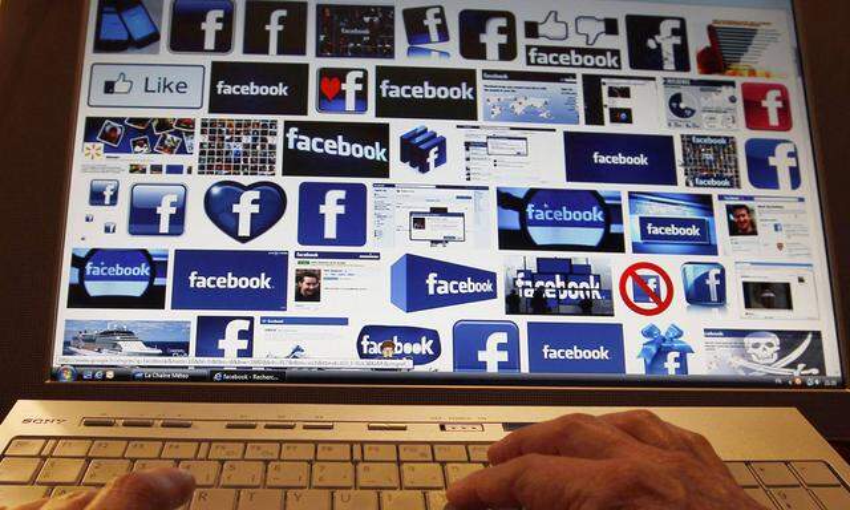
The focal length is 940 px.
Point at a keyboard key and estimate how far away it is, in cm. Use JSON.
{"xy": [816, 474], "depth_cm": 33.5}
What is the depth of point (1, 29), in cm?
40.8
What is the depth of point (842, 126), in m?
0.42
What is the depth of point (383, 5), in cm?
42.0
